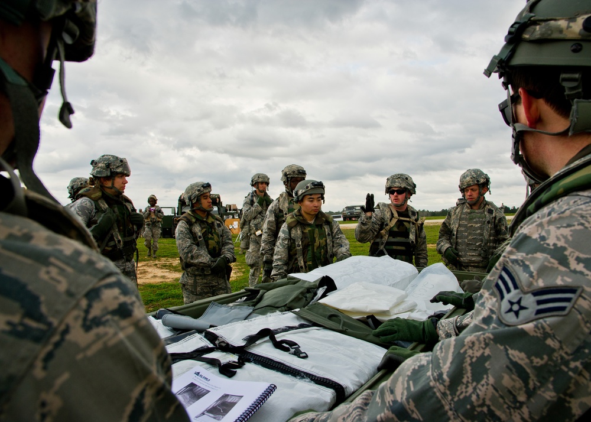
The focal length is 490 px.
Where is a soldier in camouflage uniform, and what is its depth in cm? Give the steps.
Pixel: (110, 212)
Endpoints: (100, 156), (134, 284)
Size in pixels = √((134 - 100)² + (284 - 156)²) = 132 px
Actual size ≈ 86.9 cm
Distance from the camera = focal length · actual size / size in pixels = 490 · 86.9 / 132 = 322.6 cm
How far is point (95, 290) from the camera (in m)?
0.986
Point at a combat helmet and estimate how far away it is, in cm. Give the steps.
Pixel: (110, 166)
Endpoints: (90, 165), (129, 166)
Size in pixels = √((129 - 90)² + (166 - 165)²) = 39 px
Actual size ≈ 25.2 cm
Distance from the camera = focal length · actual size / size in pixels = 490 · 25.2 / 39 = 316.6 cm
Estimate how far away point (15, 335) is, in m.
0.943
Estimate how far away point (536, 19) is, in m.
1.360
